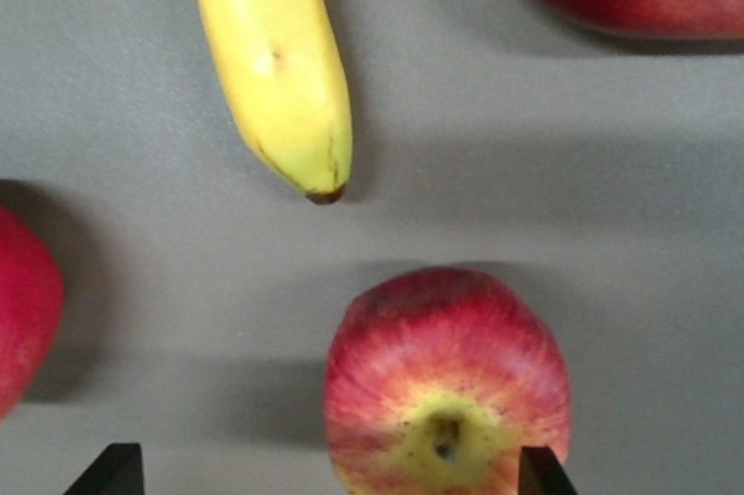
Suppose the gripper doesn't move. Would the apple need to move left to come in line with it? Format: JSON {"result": true}
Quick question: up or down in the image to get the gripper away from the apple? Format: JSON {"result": "down"}
